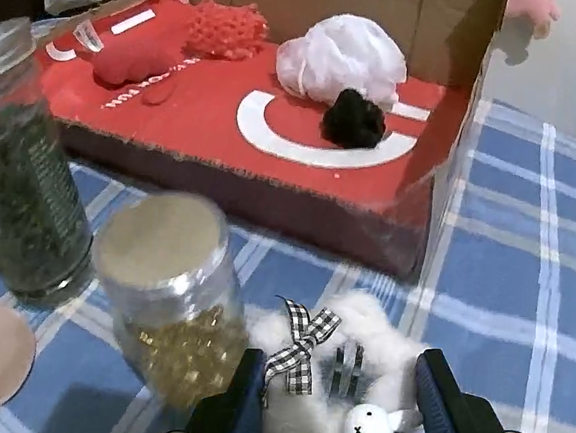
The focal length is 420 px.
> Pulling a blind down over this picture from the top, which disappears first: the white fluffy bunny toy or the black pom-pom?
The black pom-pom.
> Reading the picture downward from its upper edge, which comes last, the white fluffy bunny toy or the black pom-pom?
The white fluffy bunny toy.
